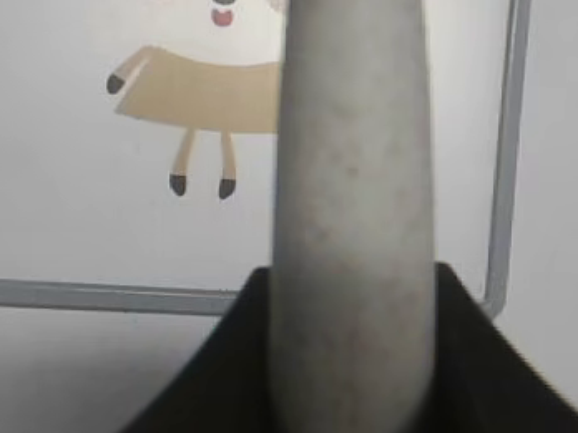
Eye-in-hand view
Guess how far the handle at pixel (351, 126) is from the lens. Answer in a sentence.
Answer: Along the camera's viewing axis, the handle at pixel (351, 126) is 8.7 centimetres out.
Depth of the point at (2, 214) from the viewer? Answer in a sentence.
Answer: From where the picture was taken, the point at (2, 214) is about 27.2 centimetres away.
Taking 5.1 centimetres as the threshold, is the point at (412, 85) beyond it from the camera? (Y/N)
Answer: Y
What's the distance to the point at (440, 400) from the camera position? Answer in a sentence.
Answer: From the lens, the point at (440, 400) is about 9.1 centimetres away.
Is the point at (230, 191) less than 50 centimetres out from the lens? (Y/N)
Answer: Y
What's the distance to the point at (283, 5) from the camera position? Answer in a sentence.
Answer: From where the picture was taken, the point at (283, 5) is about 27.6 centimetres away.
